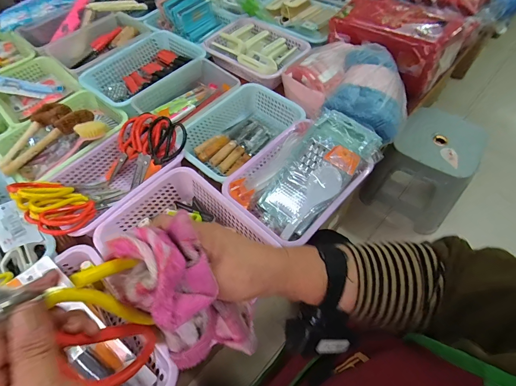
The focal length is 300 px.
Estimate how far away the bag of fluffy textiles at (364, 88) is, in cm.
77.1
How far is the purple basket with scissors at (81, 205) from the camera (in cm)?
69.9
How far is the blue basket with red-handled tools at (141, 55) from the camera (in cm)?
93.8
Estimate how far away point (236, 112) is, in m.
0.753
